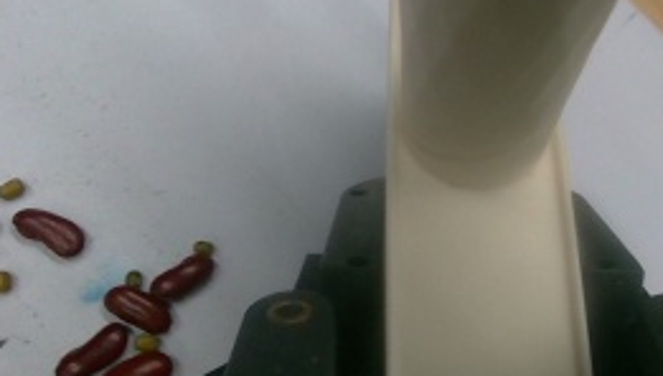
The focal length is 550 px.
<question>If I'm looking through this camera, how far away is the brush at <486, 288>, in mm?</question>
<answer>76</answer>
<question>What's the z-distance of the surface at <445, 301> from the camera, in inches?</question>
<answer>3.0</answer>
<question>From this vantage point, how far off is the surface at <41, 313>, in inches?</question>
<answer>5.5</answer>
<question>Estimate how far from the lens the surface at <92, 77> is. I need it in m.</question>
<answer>0.172</answer>
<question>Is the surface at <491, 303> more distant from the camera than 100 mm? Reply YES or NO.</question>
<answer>NO</answer>
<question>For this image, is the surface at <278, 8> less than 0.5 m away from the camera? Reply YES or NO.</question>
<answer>YES</answer>
